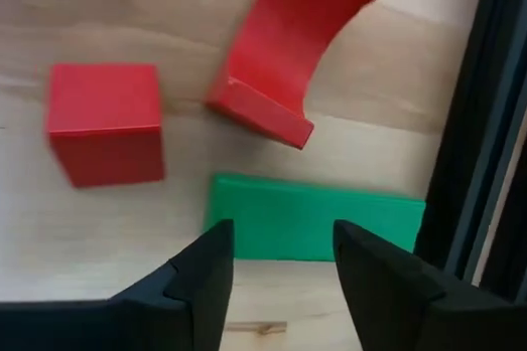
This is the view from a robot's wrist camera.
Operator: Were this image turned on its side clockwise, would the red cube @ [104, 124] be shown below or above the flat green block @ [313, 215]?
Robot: above
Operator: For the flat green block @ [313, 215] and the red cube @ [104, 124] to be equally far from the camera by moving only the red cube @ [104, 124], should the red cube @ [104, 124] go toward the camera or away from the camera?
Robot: away from the camera
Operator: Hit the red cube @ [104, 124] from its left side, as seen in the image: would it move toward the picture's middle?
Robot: yes
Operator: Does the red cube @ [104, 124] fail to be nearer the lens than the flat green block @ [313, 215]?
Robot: no
